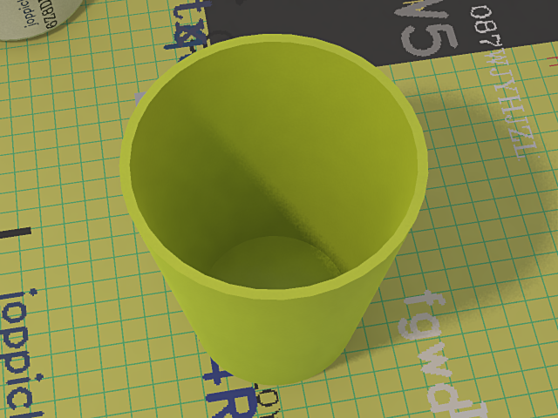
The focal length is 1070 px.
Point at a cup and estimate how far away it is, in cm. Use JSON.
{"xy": [274, 196], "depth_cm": 39.4}
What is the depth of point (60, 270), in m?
0.413
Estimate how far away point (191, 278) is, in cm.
29.0
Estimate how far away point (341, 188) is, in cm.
37.4
